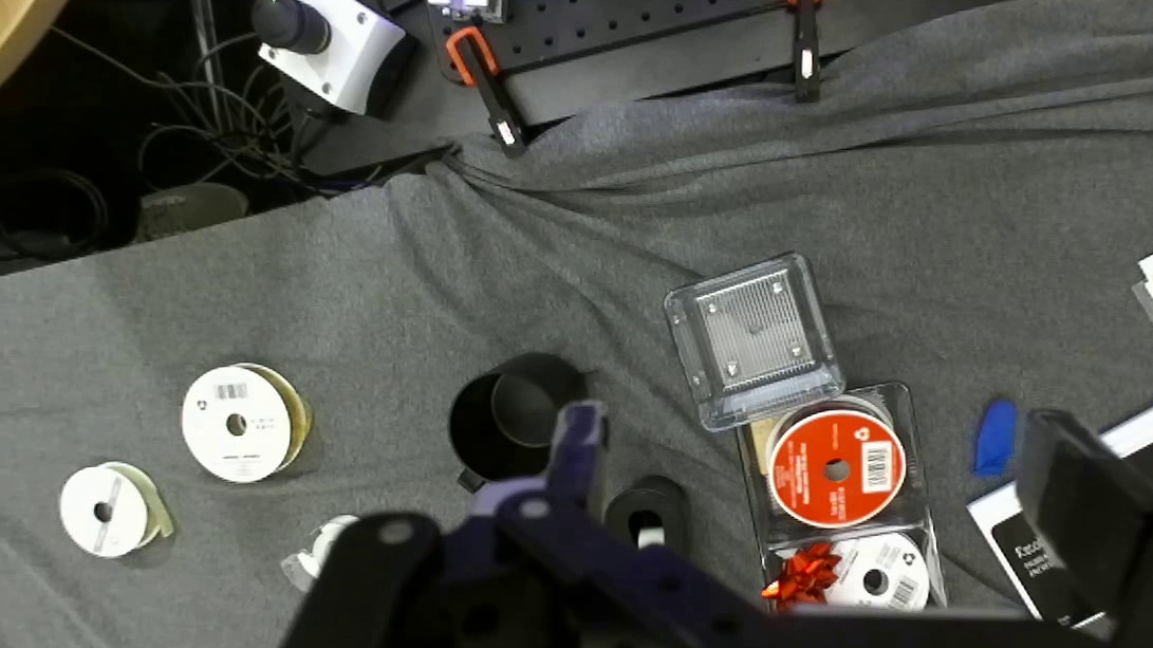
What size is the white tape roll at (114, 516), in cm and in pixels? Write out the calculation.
Real size ≈ 9.2 cm
Edges: (64, 529), (155, 489)
Size in pixels = √((155 - 64)² + (529 - 489)²) = 99 px
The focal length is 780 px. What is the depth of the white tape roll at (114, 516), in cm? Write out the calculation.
Distance from the camera = focal length × real size / size in pixels = 780 × 9.2 / 99 = 72.5 cm
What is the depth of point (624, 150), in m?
0.603
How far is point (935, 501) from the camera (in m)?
0.626
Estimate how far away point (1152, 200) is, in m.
0.572
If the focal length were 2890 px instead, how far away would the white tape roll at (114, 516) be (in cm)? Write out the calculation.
Distance from the camera = focal length × real size / size in pixels = 2890 × 9.2 / 99 = 268.6 cm
